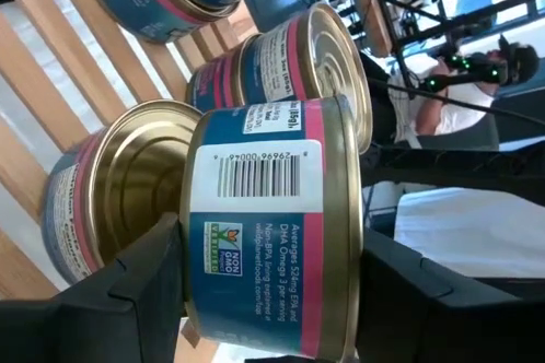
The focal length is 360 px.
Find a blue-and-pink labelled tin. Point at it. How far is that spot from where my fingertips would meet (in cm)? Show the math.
Where the fingertips would meet: at (254, 232), depth ~ 11.0 cm
Blue-and-pink labelled tin: at (268, 188), depth ~ 8.6 cm
Forward = object depth - fingertip depth = 8.6 - 11.0 = -2.4 cm
Right of the fingertips ~ 0.1 cm
Down from the fingertips ~ -1.5 cm
Straight-line distance = sqrt(forward**2 + right**2 + down**2) = sqrt((-2.4)**2 + 0.1**2 + (-1.5)**2) = 2.8 cm
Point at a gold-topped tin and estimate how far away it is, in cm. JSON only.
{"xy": [131, 172], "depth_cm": 12.8}
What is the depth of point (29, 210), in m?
0.14
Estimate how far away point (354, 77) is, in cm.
21.4
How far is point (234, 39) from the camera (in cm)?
28.2
